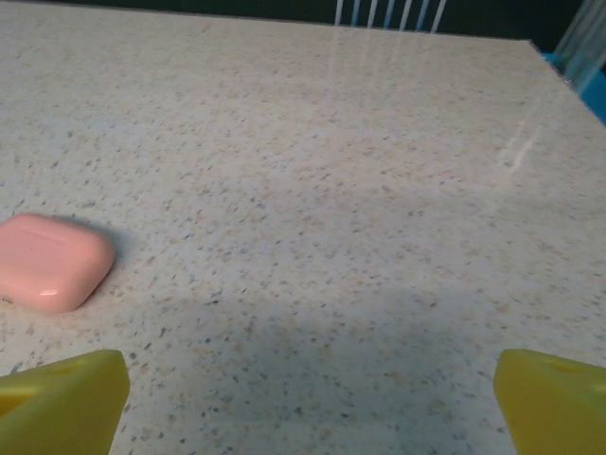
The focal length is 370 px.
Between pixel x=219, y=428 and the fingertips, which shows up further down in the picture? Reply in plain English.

In the picture, pixel x=219, y=428 appears further down.

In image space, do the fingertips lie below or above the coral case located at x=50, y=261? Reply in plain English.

The fingertips appear below the coral case located at x=50, y=261 in the photo.

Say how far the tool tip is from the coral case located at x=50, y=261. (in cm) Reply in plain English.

14.0 centimetres, roughly.

